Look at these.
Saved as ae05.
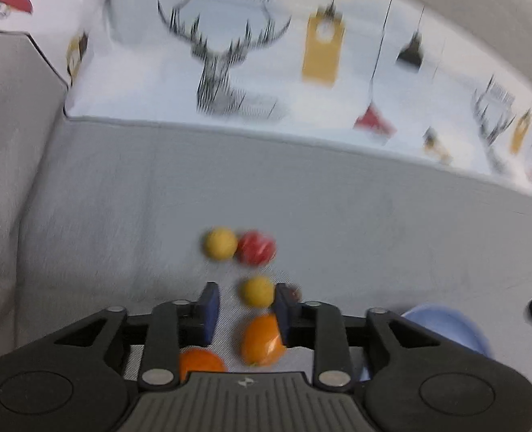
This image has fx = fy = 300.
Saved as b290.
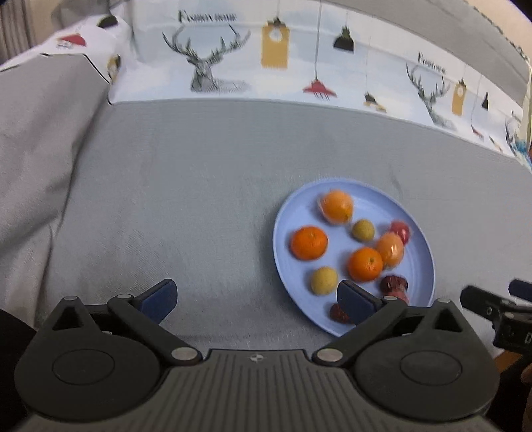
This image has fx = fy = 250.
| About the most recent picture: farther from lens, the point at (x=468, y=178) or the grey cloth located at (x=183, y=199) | The point at (x=468, y=178) |
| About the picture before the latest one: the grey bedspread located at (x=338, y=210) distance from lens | 0.327 m |
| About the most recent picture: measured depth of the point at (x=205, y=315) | 0.210 m |
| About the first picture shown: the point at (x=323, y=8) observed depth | 0.369 m |
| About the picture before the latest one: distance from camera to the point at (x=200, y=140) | 0.329 m |
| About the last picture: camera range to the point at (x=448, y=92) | 0.519 m |
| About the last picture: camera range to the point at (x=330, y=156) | 0.361 m |
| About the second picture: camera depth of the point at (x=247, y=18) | 0.408 m |
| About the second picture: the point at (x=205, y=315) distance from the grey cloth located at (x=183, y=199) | 0.140 m |
